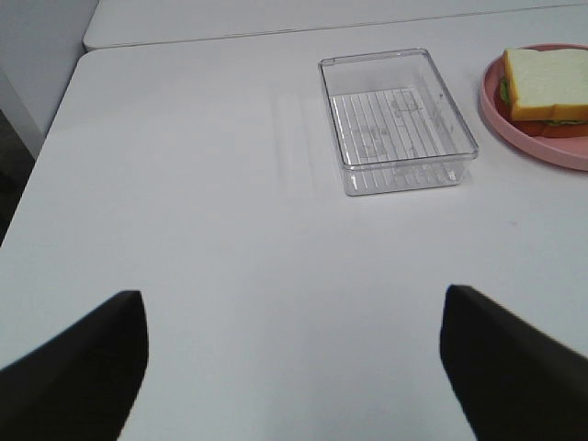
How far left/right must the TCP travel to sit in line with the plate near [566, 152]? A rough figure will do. right: 28 centimetres
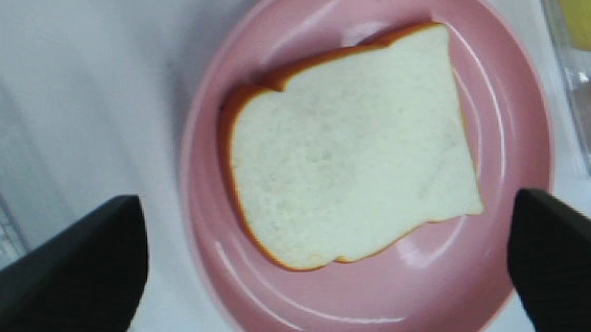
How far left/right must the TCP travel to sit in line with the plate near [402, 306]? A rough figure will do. right: 4 centimetres
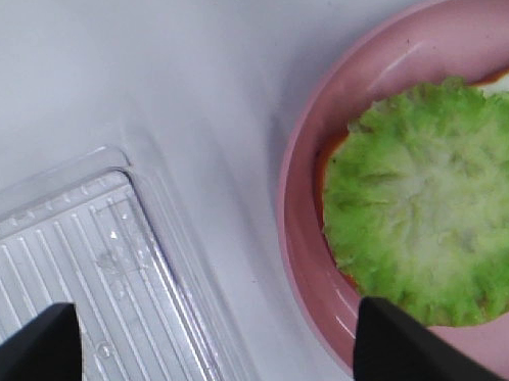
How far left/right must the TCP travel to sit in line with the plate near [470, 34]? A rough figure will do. right: 13 centimetres
